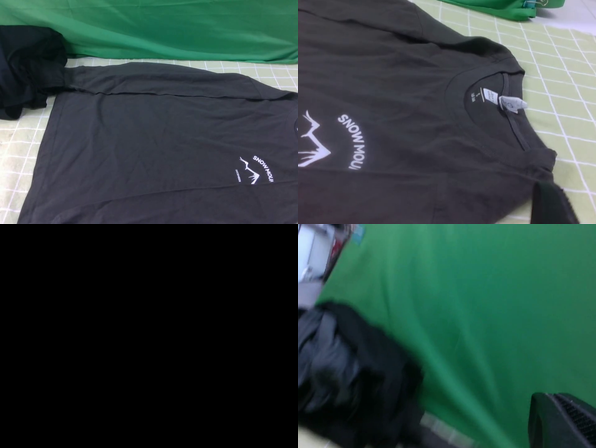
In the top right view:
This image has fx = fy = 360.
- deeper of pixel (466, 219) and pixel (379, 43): pixel (379, 43)
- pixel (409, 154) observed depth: 32.9cm
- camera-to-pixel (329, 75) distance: 39.6cm
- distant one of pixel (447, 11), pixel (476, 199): pixel (447, 11)
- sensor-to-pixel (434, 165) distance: 32.2cm
